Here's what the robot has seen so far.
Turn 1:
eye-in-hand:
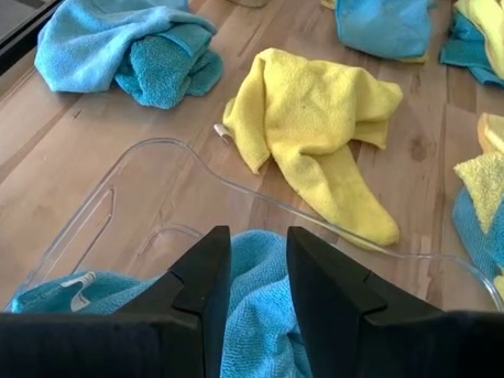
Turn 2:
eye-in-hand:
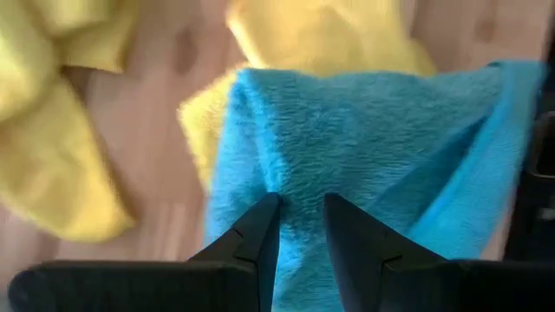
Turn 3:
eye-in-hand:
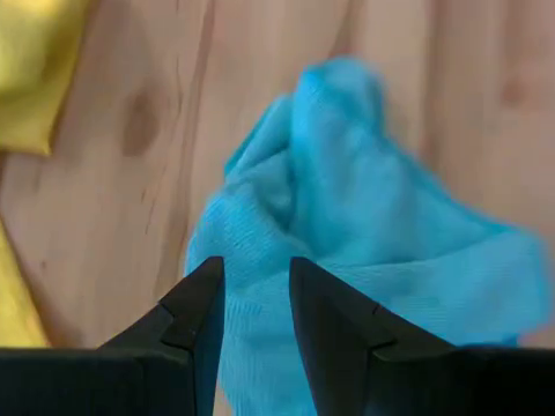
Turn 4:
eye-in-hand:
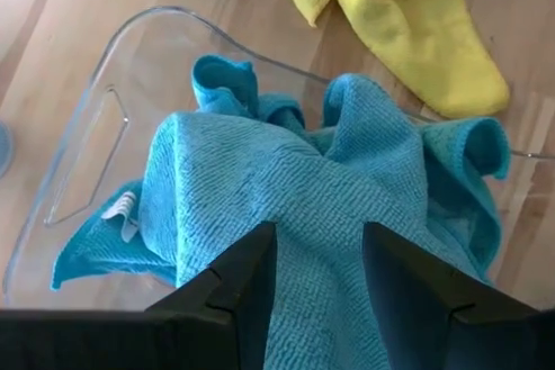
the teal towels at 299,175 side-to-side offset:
Left by 7 mm.
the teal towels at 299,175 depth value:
139 mm.
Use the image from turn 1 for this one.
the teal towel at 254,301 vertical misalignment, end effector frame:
Down by 97 mm.
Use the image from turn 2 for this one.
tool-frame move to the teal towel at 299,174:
Left by 3 mm / up by 13 mm / forward by 1 mm.
